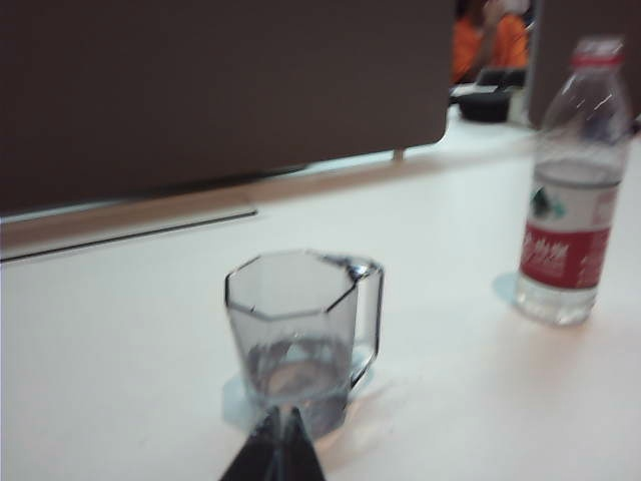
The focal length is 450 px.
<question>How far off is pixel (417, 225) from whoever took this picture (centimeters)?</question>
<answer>58.4 cm</answer>
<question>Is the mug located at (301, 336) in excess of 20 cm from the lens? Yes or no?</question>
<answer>yes</answer>
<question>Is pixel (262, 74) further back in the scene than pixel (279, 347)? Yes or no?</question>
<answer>yes</answer>
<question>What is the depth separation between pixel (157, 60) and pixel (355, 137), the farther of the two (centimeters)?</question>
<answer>18.0 cm</answer>
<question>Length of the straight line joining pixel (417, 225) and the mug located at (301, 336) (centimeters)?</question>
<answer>37.0 cm</answer>
